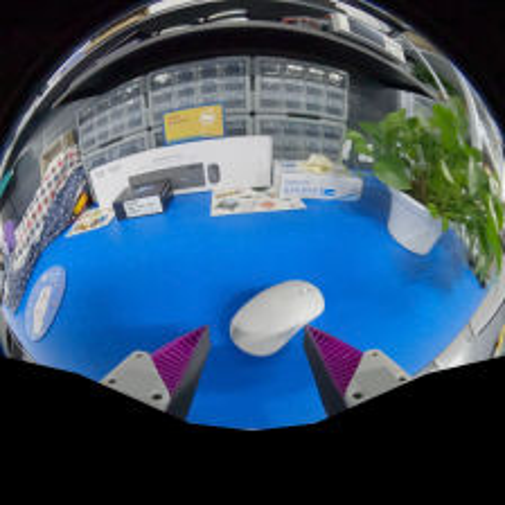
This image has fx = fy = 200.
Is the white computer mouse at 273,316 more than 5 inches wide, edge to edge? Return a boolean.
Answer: false
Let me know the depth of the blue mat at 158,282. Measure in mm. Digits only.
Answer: 268
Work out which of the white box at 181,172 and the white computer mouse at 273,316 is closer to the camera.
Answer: white computer mouse
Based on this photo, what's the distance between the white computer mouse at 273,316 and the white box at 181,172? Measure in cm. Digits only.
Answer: 42.2
